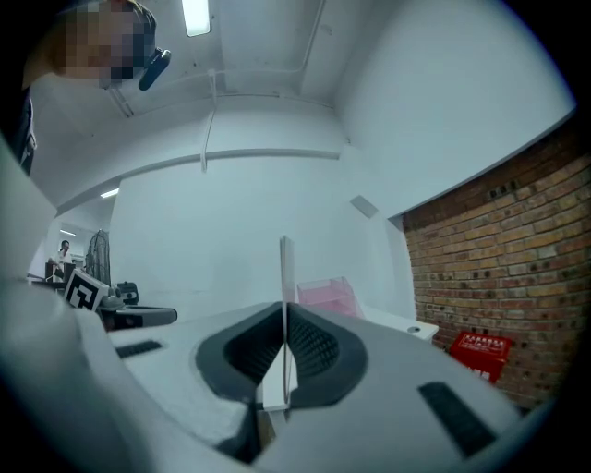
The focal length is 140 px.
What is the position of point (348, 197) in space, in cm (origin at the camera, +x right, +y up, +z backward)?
(48.3, 33.0, -112.9)

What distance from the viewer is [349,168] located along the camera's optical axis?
108.7cm

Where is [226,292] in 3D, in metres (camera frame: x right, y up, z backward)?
(-0.432, -0.374, -0.826)

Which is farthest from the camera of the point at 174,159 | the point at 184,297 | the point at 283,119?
the point at 283,119

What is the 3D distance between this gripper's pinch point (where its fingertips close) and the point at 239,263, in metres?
0.858

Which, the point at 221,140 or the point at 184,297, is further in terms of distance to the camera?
the point at 221,140

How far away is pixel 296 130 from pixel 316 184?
59.3 centimetres

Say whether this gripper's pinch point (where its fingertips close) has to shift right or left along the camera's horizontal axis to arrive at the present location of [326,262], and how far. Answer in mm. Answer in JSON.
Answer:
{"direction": "right", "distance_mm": 250}

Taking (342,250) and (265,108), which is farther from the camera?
(265,108)

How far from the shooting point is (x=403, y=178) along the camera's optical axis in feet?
2.479

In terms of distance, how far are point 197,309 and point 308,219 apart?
1.020 metres

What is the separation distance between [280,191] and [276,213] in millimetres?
187

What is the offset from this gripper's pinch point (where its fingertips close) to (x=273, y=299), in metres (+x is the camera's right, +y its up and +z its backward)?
(-0.117, -0.371, -0.757)

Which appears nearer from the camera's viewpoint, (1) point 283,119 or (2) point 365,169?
(2) point 365,169

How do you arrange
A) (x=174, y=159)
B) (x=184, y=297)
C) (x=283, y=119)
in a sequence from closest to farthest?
(x=184, y=297), (x=174, y=159), (x=283, y=119)

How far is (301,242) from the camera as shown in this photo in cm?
97.7

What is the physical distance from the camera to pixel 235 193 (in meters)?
0.979

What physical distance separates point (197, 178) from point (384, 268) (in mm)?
1659

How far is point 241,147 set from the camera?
1.010 metres

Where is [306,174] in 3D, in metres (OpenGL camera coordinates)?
(0.114, 0.518, -1.115)

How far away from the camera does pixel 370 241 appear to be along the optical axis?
1.069 meters

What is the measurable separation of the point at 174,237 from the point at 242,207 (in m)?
0.555

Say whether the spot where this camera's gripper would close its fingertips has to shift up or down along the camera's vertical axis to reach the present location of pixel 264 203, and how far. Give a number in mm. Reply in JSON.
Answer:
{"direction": "up", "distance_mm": 287}

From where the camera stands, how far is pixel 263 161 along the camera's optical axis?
1.081m

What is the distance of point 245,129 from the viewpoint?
1.056 m

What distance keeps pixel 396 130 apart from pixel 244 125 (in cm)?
127.3

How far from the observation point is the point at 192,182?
94.2 centimetres
